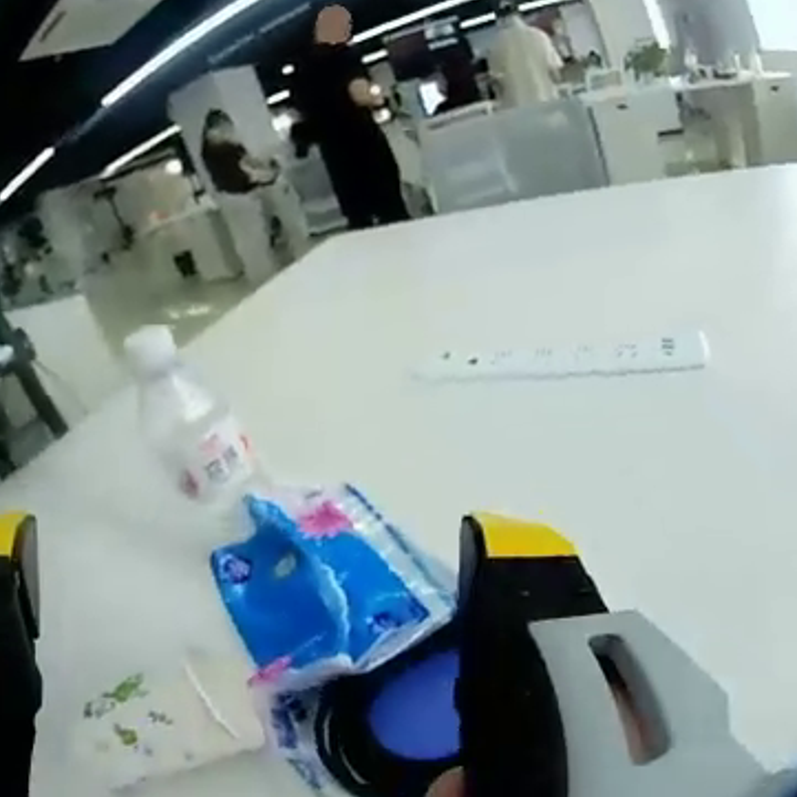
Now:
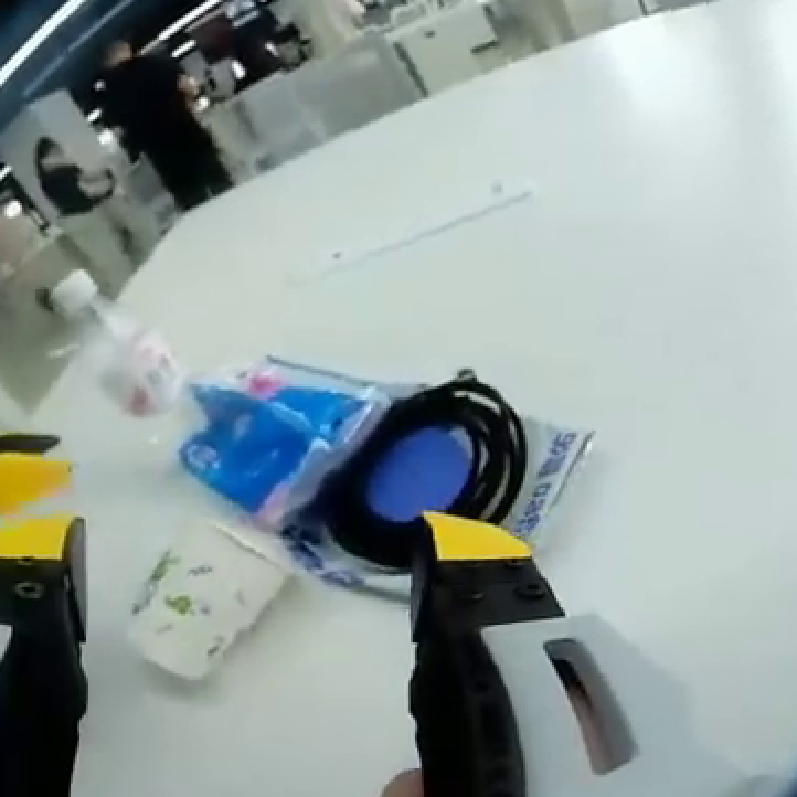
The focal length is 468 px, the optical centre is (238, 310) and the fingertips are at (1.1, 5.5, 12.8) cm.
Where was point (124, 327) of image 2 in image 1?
[196, 404]
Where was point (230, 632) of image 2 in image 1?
[170, 772]
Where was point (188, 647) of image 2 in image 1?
[121, 772]
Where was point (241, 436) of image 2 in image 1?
[277, 577]
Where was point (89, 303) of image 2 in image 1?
[162, 367]
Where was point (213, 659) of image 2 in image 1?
[140, 784]
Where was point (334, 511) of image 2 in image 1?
[334, 712]
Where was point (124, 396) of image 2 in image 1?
[176, 473]
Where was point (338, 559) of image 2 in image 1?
[311, 749]
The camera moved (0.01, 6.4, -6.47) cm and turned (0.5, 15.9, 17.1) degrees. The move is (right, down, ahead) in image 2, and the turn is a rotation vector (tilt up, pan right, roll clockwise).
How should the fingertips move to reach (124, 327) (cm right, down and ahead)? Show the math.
Match in image 1: (196, 404)
Lens distortion: small
With the camera's turn undone = (196, 404) rotated by (-0.5, -15.9, -17.1) degrees = (93, 442)
Disparity in y = 442 - 327 = 115 px
Pixels from centre = 442 - 310 = 132 px
Depth = (focal length · move down - pixels from centre · move ahead) / disparity = (468 · 6.4 - 132 · (-6.47)) / 115 = (2995.2 - (-854.04)) / 115 = 3849.24 / 115 = 33.5 cm
Right of the camera ≈ -8.3 cm
Down from the camera ≈ 1.3 cm
From the fingertips = (right, down, depth) - fingertips = (-8.3, 1.3, 33.5) - (1.1, 5.5, 12.8) = (-9.4, -4.2, 20.7) cm
Is that point where the fingertips would close? no
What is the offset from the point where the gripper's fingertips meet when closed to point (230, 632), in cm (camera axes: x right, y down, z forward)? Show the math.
Match in image 1: (170, 772)
Lens distortion: too large to triangulate
Estimated depth ≈ 19.3 cm
Right of the camera ≈ -0.4 cm
Down from the camera ≈ 16.1 cm
From the fingertips = (right, down, depth) - fingertips = (-0.4, 16.1, 19.3) - (1.1, 5.5, 12.8) = (-1.5, 10.6, 6.5) cm
Is that point where the fingertips would close? no
